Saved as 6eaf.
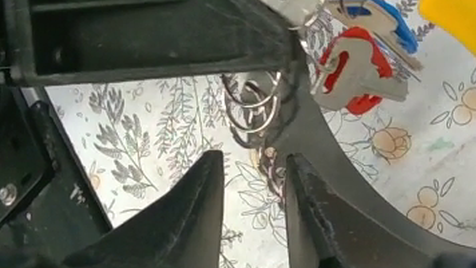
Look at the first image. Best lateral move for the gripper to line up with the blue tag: right.
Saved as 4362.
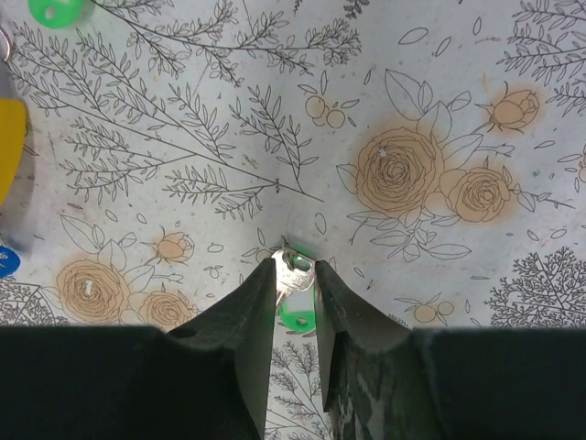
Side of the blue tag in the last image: left.
